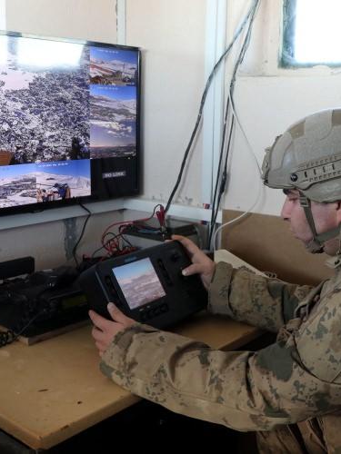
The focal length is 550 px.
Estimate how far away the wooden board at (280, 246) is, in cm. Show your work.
Opposite edges: (232, 223), (328, 277)
Physical span: about 36.7 cm
Apparent span = sqrt((328 - 232)^2 + (277 - 223)^2) = 110 px
Depth = focal length * physical span / apparent span = 550 * 36.7 / 110 = 183.5 cm
